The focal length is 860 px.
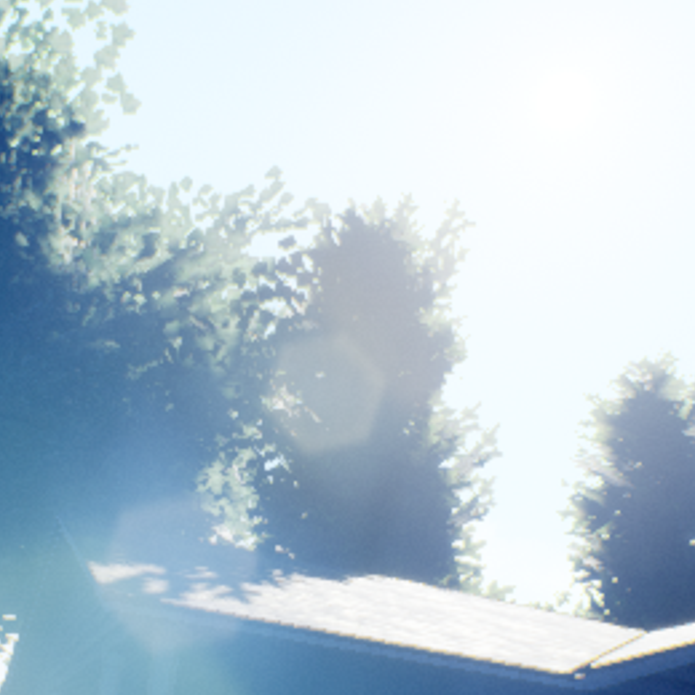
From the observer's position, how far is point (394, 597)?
35.8 ft

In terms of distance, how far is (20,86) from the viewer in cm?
2842

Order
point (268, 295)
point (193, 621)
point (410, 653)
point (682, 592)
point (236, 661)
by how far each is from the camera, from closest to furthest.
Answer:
point (193, 621), point (410, 653), point (236, 661), point (268, 295), point (682, 592)

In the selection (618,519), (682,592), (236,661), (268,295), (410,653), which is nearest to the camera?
(410,653)

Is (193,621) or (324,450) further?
(324,450)

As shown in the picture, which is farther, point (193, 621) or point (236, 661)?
point (236, 661)

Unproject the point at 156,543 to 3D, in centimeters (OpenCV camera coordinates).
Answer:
(-250, 258, 1066)

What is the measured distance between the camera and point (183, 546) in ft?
36.5

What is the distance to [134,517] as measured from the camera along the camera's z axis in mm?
27175

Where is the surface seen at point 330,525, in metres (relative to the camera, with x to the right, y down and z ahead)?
(-0.49, 4.53, 21.06)

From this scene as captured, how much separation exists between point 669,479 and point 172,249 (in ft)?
53.3

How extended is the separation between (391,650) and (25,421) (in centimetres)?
2305

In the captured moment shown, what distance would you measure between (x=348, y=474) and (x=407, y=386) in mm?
4065

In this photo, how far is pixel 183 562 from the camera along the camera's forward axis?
9254mm

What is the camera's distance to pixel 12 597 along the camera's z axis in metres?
26.2

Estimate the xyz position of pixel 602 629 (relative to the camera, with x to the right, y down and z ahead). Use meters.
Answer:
(4.01, 4.54, 13.55)

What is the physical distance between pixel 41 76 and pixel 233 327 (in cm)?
1190

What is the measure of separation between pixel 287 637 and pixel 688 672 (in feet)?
15.8

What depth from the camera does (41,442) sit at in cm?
2689

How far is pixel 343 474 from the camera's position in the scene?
22.2 m

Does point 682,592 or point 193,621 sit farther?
point 682,592

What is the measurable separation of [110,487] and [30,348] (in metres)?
6.92

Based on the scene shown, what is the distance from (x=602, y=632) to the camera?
513 inches
